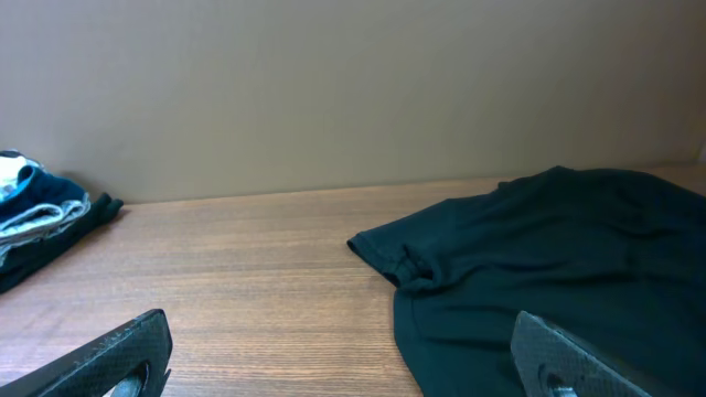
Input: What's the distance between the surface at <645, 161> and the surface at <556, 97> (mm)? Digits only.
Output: 196
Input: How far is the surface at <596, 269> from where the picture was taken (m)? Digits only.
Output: 0.352
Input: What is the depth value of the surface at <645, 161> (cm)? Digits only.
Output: 57.6
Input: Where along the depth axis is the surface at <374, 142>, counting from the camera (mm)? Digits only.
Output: 593
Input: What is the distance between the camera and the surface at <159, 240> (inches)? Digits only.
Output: 21.2
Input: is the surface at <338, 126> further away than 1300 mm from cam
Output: no
